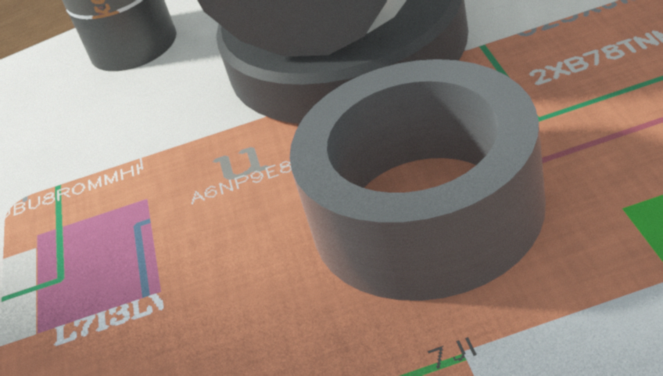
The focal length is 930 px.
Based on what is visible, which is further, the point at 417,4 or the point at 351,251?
the point at 417,4

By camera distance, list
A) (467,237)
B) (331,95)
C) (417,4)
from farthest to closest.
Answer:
(417,4) → (331,95) → (467,237)

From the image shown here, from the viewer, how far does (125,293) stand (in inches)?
17.52

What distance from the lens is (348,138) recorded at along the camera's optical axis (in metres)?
0.441

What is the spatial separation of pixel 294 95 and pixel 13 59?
9.78 inches

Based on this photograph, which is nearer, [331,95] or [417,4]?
[331,95]

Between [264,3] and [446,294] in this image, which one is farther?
[264,3]

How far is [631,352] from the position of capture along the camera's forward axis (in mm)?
361

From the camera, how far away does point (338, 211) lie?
384mm

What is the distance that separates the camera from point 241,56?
0.513 metres

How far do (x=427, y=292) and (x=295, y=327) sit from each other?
0.059 metres

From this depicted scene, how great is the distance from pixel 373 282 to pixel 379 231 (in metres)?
0.034

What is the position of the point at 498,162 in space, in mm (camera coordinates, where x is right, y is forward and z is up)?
(69, 385, 10)

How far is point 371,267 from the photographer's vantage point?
39.6cm

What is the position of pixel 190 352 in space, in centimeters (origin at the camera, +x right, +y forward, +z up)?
(-6.2, 40.9, -7.2)

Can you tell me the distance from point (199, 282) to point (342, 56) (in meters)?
0.142

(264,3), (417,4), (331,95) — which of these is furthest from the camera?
(417,4)

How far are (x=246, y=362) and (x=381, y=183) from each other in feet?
0.387

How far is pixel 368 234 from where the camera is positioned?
1.253ft

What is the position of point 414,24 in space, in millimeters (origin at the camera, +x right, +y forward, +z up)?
(44, 499, 87)

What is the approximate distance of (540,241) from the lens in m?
0.413

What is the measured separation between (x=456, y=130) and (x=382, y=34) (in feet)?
0.261

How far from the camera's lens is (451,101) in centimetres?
44.0
